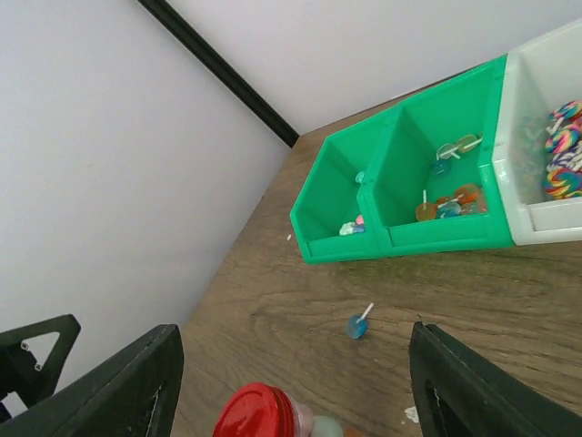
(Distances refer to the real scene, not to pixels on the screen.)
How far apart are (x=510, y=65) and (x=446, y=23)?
0.226 metres

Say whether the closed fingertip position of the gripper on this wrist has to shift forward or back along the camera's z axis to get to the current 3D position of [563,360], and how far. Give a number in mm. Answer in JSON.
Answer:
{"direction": "forward", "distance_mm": 131}

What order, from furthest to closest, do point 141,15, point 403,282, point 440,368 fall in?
1. point 141,15
2. point 403,282
3. point 440,368

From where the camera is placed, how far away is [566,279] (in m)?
0.252

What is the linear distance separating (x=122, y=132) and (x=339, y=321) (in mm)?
554

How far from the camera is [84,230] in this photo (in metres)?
0.634

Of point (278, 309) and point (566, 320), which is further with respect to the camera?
point (278, 309)

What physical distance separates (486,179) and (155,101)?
656mm

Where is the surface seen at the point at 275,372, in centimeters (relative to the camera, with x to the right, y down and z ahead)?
(-1.7, 18.0, 41.3)

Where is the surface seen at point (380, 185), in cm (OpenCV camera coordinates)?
(9.2, -3.3, 35.9)

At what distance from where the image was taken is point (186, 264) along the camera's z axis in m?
0.736

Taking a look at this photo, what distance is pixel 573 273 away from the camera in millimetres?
252

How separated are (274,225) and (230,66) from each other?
0.396 meters

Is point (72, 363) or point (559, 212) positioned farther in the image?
point (72, 363)

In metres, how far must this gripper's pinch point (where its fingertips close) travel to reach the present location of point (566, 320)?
0.237

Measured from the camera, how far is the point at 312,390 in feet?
1.173

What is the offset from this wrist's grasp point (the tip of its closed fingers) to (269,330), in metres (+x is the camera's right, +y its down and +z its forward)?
(-0.027, 0.114, 0.373)

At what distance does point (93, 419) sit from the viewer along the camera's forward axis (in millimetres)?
57

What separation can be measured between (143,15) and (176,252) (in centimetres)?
49.0

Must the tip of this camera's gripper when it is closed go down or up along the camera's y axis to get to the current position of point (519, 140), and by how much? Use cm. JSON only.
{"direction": "up", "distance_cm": 9.6}

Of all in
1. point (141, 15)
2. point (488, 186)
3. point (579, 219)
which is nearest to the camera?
point (579, 219)

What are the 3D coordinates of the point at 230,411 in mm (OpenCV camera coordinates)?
(-39, 128, 234)

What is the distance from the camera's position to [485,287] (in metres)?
0.293

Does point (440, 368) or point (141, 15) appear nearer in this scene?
point (440, 368)

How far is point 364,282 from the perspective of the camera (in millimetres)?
397

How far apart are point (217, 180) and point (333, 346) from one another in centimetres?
51.2

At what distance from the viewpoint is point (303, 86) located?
74.0cm
